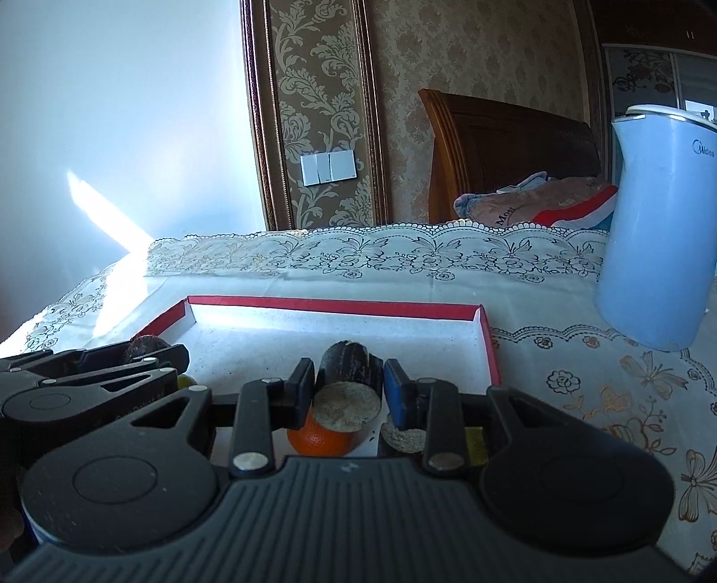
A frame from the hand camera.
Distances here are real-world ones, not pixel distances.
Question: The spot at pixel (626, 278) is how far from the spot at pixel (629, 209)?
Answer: 2.7 inches

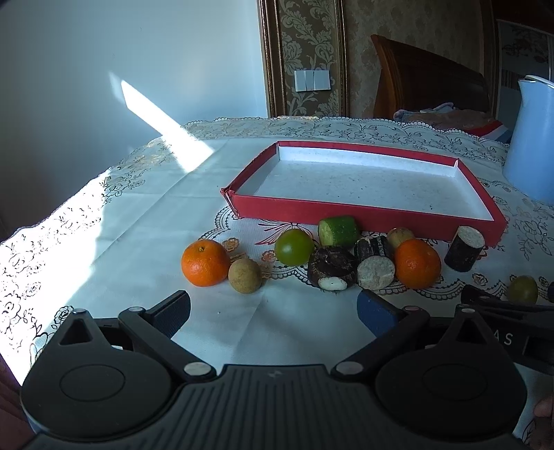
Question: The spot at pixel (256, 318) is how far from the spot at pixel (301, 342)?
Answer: 1.5 inches

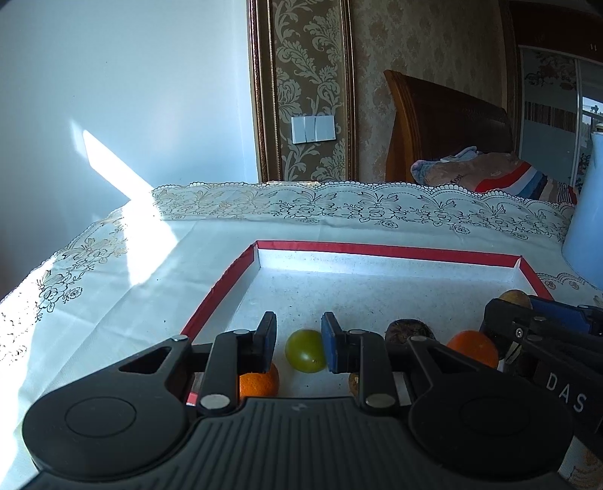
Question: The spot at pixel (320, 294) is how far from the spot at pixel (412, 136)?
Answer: 41.0 inches

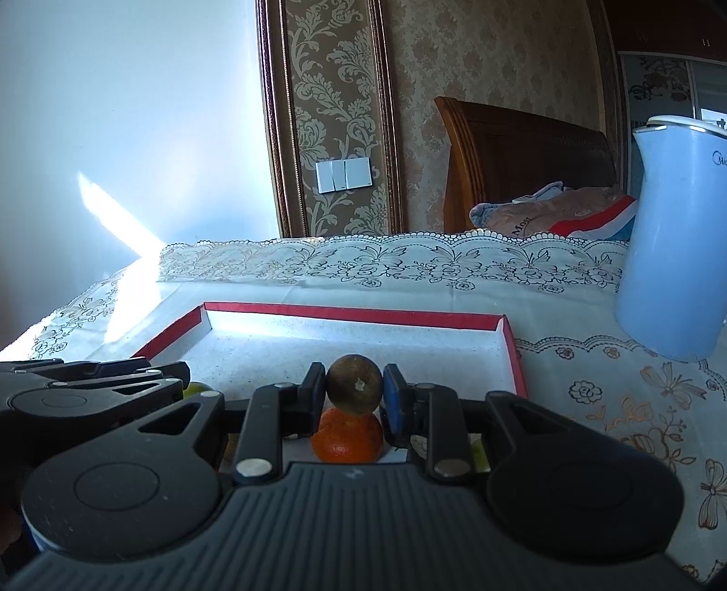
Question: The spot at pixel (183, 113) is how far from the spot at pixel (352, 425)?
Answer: 35.8 inches

